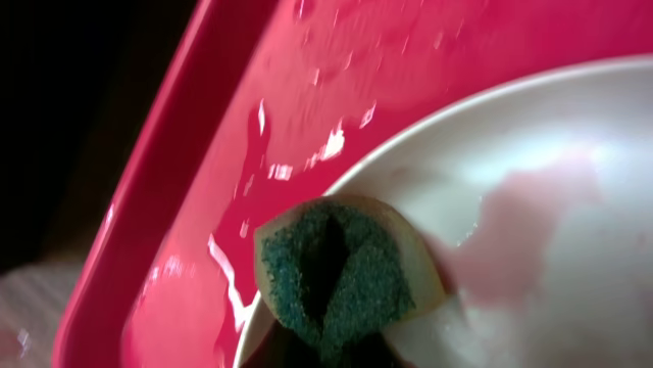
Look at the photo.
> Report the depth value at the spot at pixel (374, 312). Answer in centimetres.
~6.8 cm
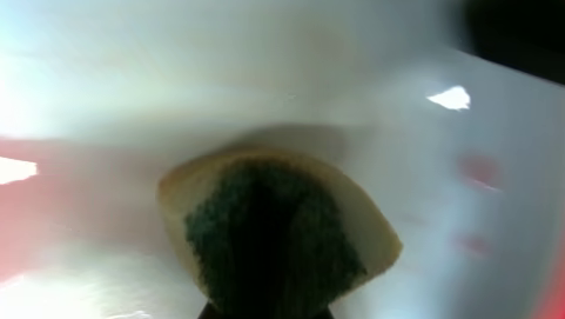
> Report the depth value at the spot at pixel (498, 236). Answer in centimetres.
~12.4 cm
